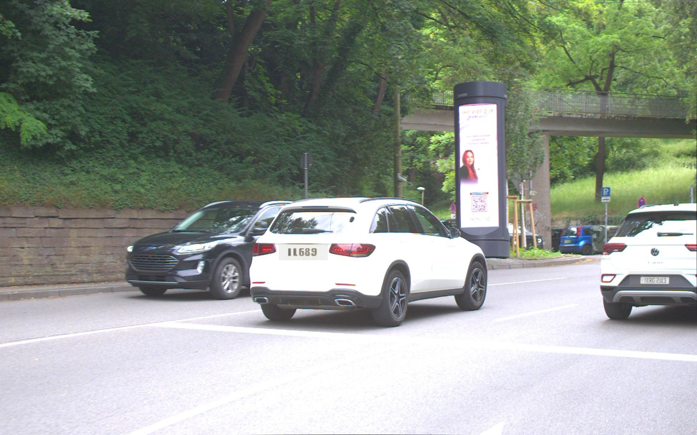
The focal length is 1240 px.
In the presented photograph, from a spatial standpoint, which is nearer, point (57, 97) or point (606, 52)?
point (57, 97)

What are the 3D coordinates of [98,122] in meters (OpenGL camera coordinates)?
(-5.36, 1.96, -26.94)

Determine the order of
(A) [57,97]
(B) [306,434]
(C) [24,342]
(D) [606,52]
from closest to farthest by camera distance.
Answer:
(B) [306,434] → (C) [24,342] → (A) [57,97] → (D) [606,52]

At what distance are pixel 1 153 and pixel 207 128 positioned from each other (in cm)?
588

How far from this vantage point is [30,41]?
86.2 ft

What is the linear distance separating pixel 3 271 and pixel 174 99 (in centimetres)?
692

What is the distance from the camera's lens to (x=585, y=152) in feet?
256

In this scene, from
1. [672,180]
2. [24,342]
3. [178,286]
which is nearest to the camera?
[24,342]

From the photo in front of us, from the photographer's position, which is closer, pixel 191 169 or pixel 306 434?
pixel 306 434

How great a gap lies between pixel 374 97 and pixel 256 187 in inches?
587

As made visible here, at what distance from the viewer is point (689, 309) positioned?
1543 centimetres

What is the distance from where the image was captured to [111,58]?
97.4 ft

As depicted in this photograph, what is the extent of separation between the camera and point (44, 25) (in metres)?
25.2

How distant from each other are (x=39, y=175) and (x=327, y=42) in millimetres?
13526

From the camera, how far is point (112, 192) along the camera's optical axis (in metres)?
26.2

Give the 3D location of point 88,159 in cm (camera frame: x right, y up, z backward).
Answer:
(-554, 114, -2672)

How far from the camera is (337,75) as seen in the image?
42.6 m

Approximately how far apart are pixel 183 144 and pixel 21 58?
4221 mm

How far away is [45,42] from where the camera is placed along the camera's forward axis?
25.9 meters

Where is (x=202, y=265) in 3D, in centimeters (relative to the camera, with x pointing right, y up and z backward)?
(-234, -86, -2029)

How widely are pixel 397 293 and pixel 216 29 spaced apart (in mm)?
23681

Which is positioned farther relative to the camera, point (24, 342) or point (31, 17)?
point (31, 17)

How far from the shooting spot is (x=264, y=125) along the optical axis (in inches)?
1233
